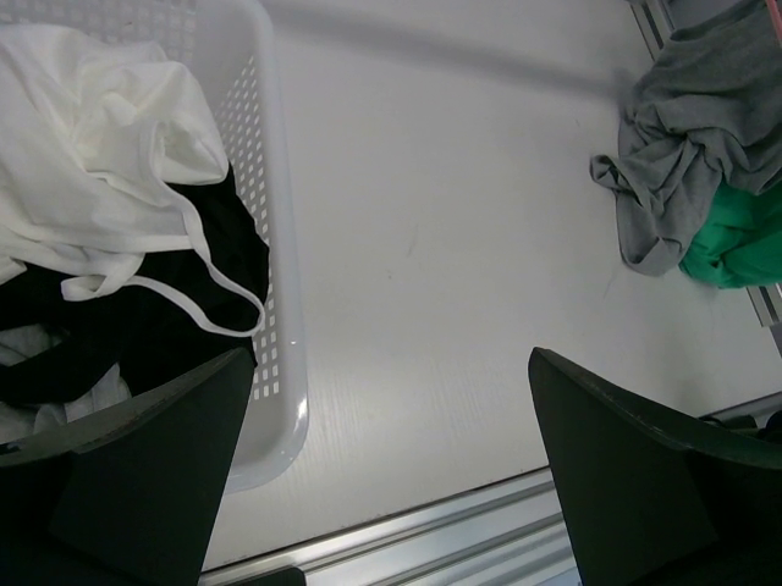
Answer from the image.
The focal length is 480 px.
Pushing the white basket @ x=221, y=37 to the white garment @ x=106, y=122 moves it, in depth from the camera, closer
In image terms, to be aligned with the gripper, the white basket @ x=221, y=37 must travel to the right.
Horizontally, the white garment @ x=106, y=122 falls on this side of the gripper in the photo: left
